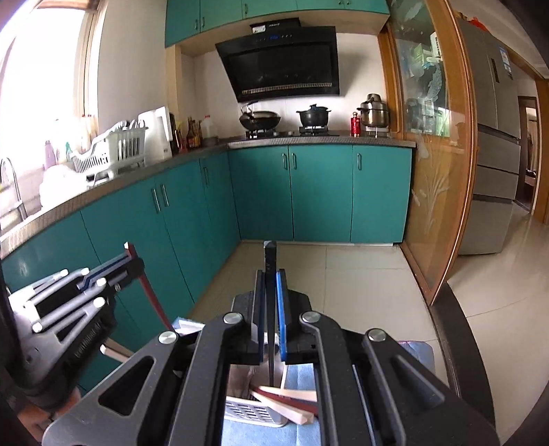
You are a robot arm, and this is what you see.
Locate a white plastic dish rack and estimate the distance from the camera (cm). [112, 152], 61 cm
